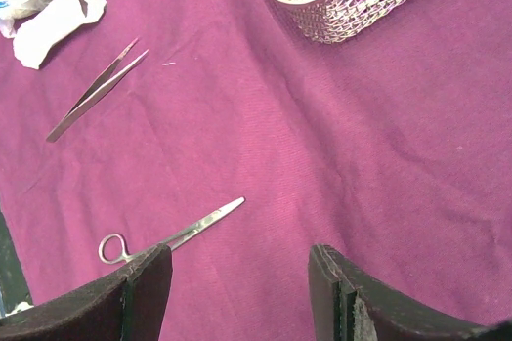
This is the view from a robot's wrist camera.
Where's the tweezers at (x=106, y=82) relative to the claw, left or right? Use a full sentence. Compared with the jaws, the tweezers at (x=106, y=82) is off to the left.
Compute the depth of the tweezers at (x=106, y=82) in camera coordinates. Use a full sentence. Looking through the camera, the tweezers at (x=106, y=82) is about 325 mm away.
